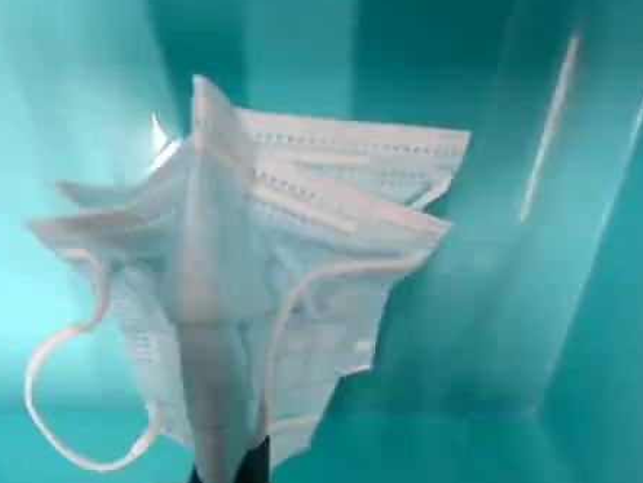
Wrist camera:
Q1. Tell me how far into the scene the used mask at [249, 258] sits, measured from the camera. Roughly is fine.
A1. 12 centimetres.

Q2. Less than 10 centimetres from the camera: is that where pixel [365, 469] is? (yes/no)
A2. No.

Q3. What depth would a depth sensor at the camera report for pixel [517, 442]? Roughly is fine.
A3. 27 centimetres.

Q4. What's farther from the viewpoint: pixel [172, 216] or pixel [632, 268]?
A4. Pixel [632, 268].

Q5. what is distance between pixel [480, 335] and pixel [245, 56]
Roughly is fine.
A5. 16 centimetres.

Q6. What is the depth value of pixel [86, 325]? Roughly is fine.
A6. 24 centimetres.

